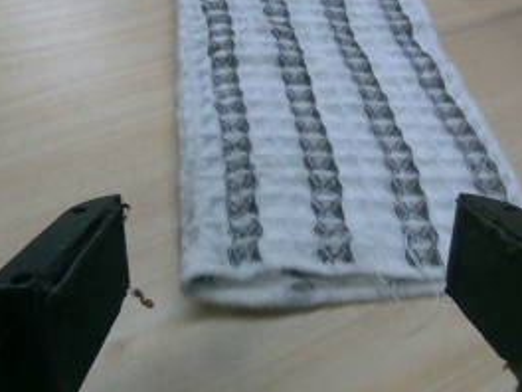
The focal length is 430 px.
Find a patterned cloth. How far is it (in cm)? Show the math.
Pixel: (337, 143)
Edges: (180, 128), (485, 124)
Span in the image = √((485 − 180)² + (128 − 124)²) = 305 px
True span ≈ 14.3 cm
Distance = focal length × true span ÷ span in the image = 430 × 14.3 ÷ 305 = 20.2 cm
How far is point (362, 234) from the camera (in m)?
0.164
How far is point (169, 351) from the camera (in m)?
0.135
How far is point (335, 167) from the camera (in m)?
0.180
